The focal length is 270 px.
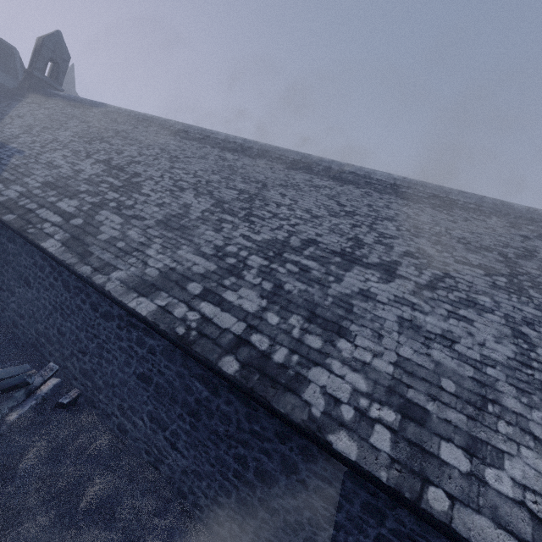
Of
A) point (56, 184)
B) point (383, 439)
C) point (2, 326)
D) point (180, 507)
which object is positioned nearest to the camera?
point (383, 439)

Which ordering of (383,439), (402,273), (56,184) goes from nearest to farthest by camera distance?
(383,439) → (402,273) → (56,184)

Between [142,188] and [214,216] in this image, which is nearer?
[214,216]

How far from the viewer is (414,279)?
19.7ft

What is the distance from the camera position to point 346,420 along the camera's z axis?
12.8ft

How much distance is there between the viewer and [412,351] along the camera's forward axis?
4695 millimetres

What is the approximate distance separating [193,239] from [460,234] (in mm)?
7224

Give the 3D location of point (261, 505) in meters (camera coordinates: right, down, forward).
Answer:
(-0.15, 3.63, 4.20)

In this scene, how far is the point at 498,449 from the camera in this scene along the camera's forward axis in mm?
3670

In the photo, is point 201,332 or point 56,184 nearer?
point 201,332

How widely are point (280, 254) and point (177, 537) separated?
18.3 feet

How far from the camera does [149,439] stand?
5156 millimetres

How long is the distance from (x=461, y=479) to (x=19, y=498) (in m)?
6.11

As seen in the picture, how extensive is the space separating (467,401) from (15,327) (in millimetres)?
10270

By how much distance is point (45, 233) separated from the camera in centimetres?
705

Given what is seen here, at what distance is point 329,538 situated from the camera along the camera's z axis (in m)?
3.78

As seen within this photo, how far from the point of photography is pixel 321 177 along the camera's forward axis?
10211mm

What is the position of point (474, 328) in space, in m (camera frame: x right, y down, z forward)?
(3.80, 1.07, 5.05)

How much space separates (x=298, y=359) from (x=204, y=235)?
13.7 ft

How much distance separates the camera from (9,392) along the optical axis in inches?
211

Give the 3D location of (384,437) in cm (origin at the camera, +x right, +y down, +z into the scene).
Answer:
(158, 231, 376)

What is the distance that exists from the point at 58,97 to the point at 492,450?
2581cm

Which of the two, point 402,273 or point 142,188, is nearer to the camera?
point 402,273
